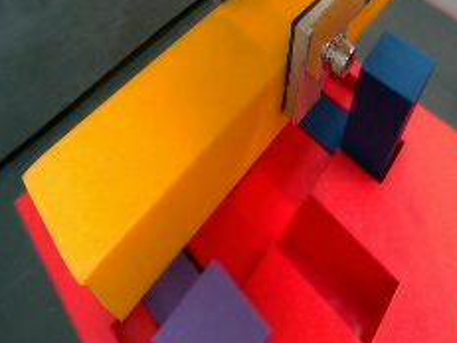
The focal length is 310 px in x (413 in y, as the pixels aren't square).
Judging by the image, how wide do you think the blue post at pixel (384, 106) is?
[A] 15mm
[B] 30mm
B
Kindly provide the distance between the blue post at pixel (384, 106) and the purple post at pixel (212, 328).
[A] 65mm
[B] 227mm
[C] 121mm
C
